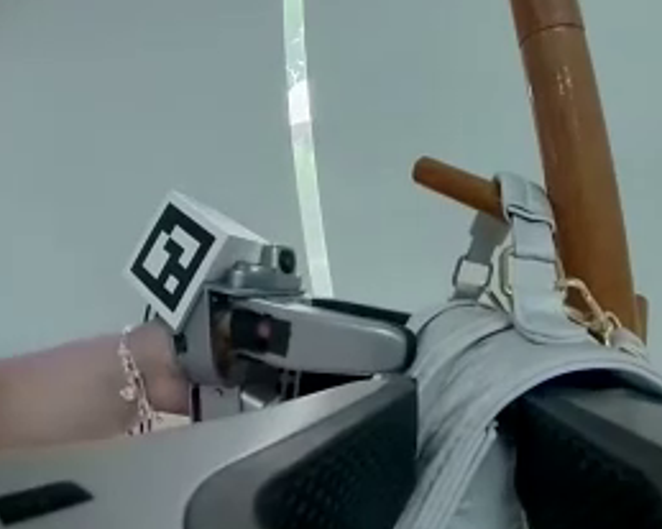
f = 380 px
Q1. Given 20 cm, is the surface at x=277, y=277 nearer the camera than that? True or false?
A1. False

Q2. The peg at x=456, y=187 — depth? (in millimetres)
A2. 184

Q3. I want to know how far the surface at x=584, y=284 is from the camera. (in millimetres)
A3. 132

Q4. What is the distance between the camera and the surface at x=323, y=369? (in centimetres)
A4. 21.6

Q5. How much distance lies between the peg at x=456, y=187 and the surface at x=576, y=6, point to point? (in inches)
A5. 4.2

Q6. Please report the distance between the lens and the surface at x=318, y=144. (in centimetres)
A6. 70.2

